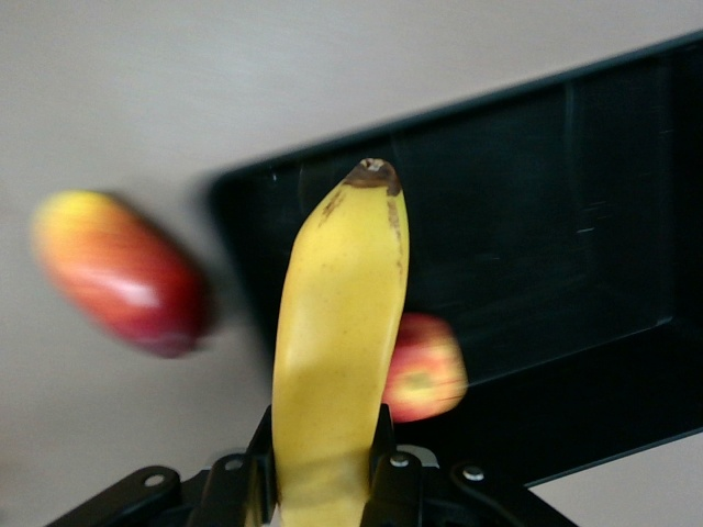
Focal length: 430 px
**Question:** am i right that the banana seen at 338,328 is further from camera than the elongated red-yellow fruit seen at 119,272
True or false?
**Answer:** false

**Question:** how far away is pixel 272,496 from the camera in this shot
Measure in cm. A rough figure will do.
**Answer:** 13

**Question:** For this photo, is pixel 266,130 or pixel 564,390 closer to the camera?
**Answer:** pixel 266,130

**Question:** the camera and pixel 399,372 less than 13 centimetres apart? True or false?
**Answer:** false

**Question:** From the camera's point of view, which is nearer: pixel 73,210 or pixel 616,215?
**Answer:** pixel 73,210

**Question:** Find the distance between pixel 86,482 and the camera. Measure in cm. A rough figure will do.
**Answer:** 35

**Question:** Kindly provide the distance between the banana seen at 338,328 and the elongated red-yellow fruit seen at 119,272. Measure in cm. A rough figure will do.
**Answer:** 18

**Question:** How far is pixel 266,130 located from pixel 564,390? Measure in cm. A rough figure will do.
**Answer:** 30

